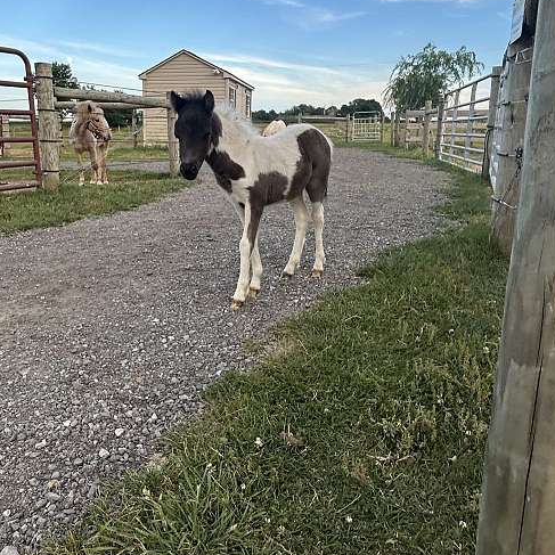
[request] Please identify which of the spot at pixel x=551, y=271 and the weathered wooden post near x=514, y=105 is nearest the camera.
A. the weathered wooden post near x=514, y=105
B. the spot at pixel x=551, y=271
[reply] B
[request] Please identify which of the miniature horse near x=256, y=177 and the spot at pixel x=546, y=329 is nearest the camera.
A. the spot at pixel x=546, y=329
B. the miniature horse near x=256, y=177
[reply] A
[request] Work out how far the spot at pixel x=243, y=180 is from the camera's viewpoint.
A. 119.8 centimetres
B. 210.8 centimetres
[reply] B
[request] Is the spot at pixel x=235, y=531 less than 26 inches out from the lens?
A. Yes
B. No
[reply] B
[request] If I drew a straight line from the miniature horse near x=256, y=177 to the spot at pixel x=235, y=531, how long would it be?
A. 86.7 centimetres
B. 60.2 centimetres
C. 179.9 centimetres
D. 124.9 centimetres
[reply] D
